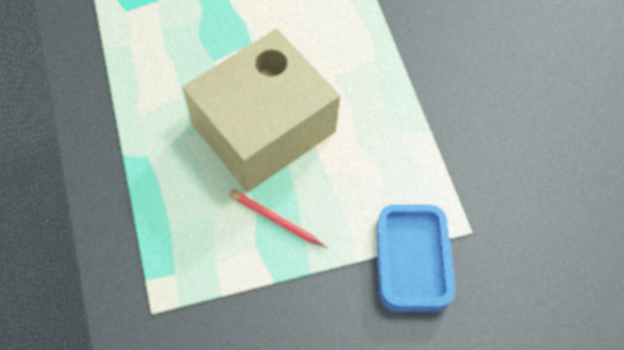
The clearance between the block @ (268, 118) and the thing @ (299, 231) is 0.4 cm.
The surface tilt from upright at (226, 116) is 90 degrees.
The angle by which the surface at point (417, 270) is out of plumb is 90 degrees.
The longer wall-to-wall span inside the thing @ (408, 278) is 7.0 cm.
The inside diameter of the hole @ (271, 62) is 2.7 cm.
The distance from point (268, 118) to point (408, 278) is 16.5 cm.
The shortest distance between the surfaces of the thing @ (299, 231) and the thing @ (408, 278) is 3.8 cm.
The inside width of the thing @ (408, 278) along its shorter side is 4.2 cm.
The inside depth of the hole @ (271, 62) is 2.7 cm.
